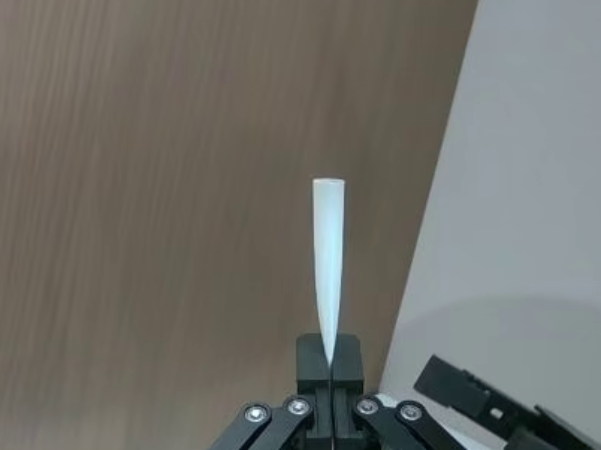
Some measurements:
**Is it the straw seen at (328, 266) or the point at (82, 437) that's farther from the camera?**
I'd go with the point at (82, 437).

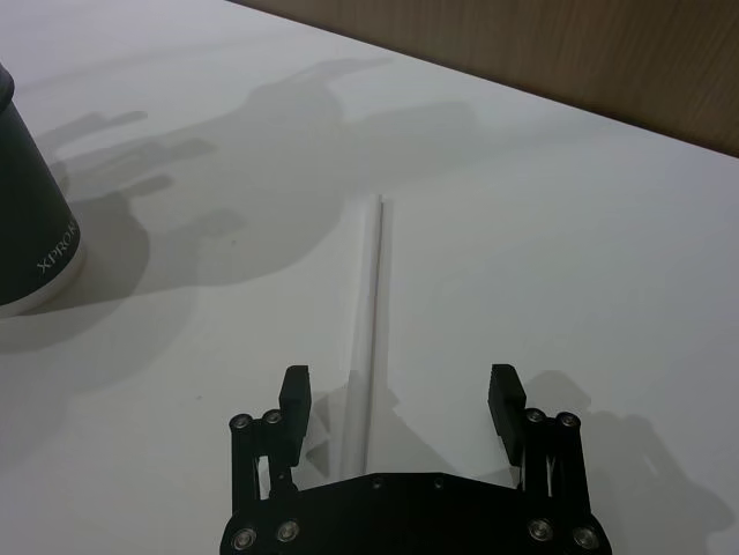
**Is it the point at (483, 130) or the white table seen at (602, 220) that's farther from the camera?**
I'd go with the point at (483, 130).

